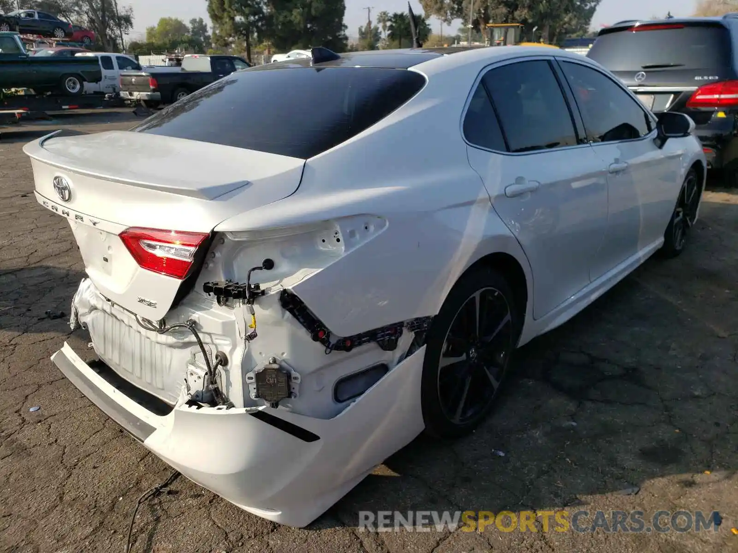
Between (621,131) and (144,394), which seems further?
(621,131)

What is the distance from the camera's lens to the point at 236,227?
182 centimetres

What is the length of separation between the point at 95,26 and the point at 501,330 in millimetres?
67544

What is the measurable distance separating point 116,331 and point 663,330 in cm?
331

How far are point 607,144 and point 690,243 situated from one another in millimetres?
2547

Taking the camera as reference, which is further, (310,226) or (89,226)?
(89,226)

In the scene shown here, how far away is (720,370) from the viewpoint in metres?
3.38

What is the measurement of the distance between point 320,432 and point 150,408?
738 mm

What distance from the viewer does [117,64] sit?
858 inches

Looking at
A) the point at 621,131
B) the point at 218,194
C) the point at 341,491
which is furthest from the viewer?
the point at 621,131

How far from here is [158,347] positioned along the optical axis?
2250 millimetres

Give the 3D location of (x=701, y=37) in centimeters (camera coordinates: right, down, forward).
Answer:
(370, -266, 659)

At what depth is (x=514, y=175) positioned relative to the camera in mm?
2764

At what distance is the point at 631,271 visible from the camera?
4.30 metres

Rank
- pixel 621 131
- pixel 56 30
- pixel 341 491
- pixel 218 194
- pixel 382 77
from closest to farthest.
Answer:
pixel 218 194 < pixel 341 491 < pixel 382 77 < pixel 621 131 < pixel 56 30

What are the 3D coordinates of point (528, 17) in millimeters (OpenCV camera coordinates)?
(13415, -21739, 49750)

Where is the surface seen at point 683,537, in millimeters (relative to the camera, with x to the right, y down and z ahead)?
(1183, 982, 2230)

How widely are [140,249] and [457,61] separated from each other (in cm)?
172

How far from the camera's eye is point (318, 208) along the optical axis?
1933 mm

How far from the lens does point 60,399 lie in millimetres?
3176

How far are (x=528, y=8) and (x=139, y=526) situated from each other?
5458 cm

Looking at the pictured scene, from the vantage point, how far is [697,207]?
539 cm

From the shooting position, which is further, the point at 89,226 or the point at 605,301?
the point at 605,301
